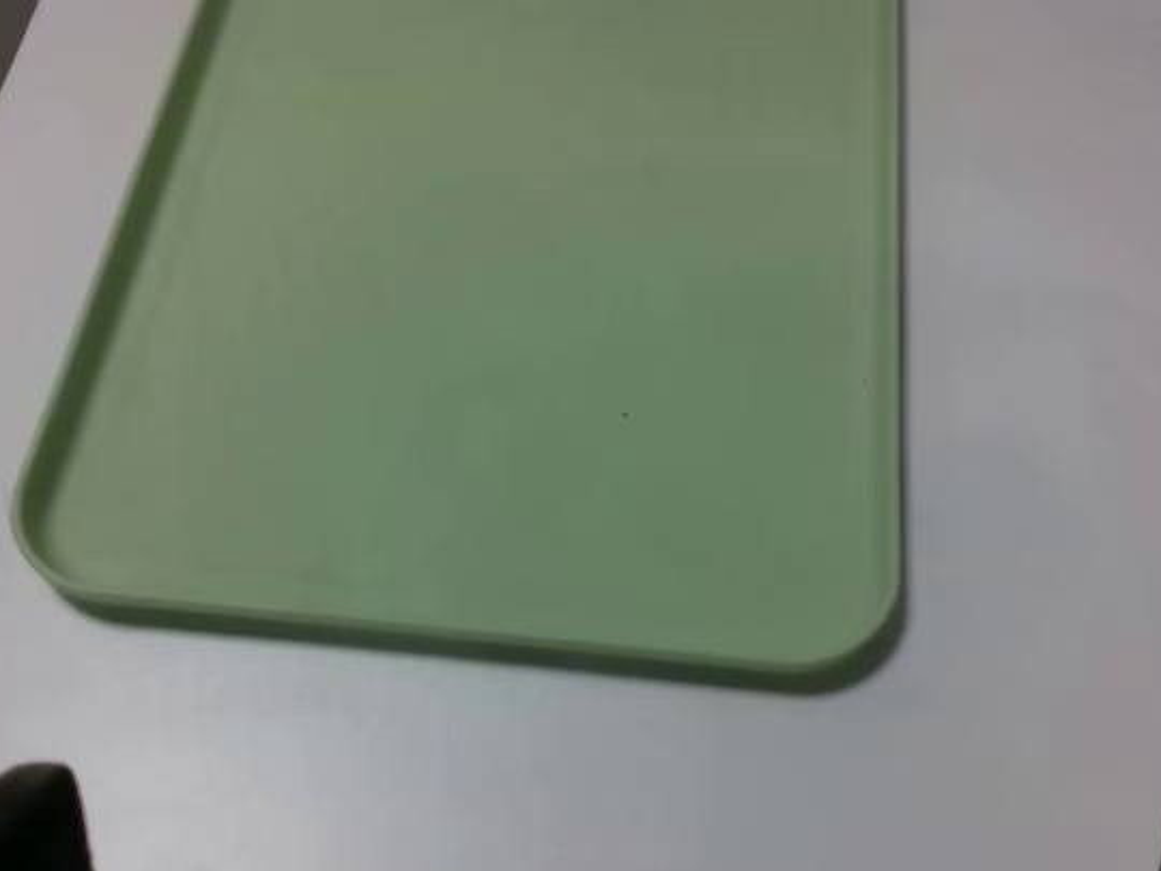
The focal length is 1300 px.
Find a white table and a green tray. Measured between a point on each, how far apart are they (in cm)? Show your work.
White table: pixel (1041, 321), depth: about 43.9 cm
Green tray: pixel (527, 321), depth: about 43.8 cm
Offset across the image: about 17.2 cm
Depth offset = 43.9 - 43.8 = 0.1 cm
Distance = sqrt(offset across the image^2 + depth offset^2) = sqrt(17.2^2 + 0.1^2) = 17.2 cm
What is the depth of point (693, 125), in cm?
48.5
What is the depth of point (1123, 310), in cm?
44.2
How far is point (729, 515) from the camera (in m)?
0.399
